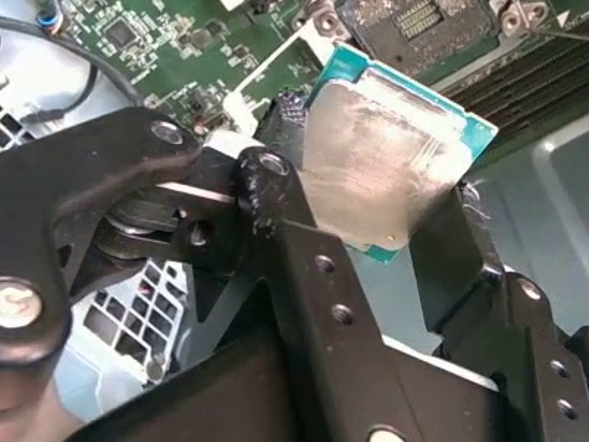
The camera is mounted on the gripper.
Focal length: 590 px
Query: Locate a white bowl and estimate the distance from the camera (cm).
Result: I can't see the white bowl here.
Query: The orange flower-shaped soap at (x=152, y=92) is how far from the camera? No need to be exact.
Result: I can't find the orange flower-shaped soap in this picture.
